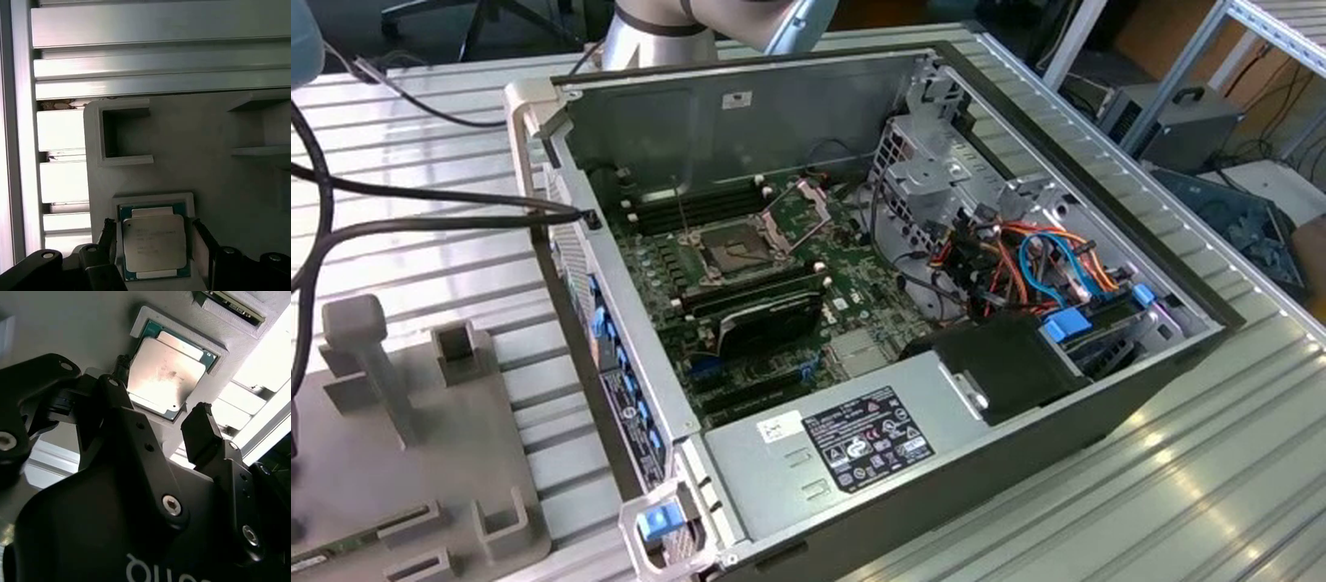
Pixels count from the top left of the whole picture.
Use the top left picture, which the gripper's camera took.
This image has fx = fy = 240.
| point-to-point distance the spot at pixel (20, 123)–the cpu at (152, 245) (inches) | 5.3 |
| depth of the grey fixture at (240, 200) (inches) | 7.1 |
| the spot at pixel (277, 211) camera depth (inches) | 7.2 |
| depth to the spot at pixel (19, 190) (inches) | 7.3 |
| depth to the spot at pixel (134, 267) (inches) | 6.4 |
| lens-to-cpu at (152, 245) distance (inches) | 6.4 |
